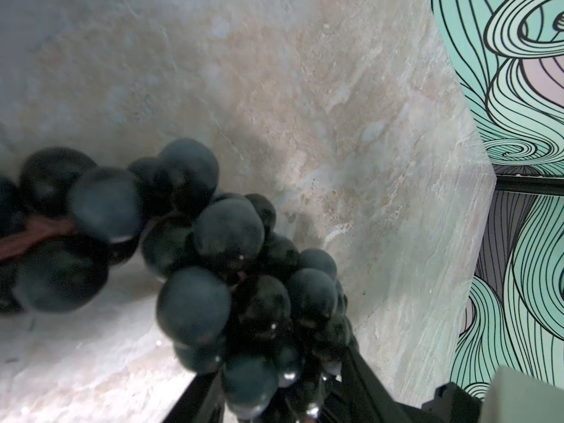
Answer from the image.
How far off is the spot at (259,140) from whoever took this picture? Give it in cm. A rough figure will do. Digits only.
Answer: 13
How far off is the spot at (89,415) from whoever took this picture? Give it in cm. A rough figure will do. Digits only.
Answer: 9
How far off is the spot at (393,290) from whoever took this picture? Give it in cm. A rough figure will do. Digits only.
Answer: 27
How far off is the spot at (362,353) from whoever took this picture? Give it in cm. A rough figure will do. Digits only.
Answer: 25
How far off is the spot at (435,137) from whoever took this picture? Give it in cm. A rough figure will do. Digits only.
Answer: 29
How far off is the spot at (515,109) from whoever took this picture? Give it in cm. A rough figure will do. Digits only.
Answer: 39
